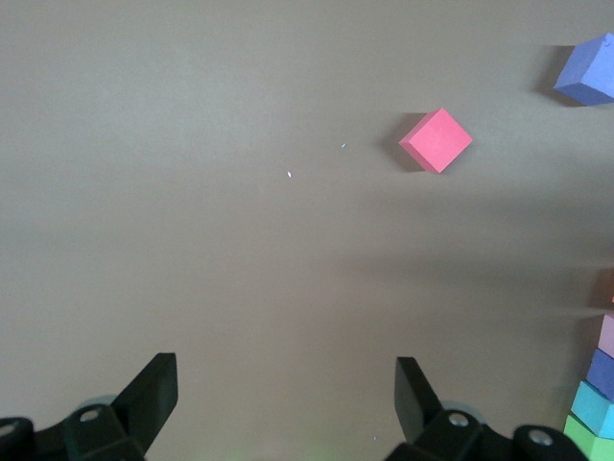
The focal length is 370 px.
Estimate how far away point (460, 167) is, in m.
0.549
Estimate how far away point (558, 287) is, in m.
0.587
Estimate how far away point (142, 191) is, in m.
0.564
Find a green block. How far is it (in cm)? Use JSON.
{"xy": [587, 444], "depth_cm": 59.5}
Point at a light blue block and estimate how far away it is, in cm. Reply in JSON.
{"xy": [591, 407], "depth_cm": 59.4}
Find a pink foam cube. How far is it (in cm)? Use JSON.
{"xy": [436, 141], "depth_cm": 48.6}
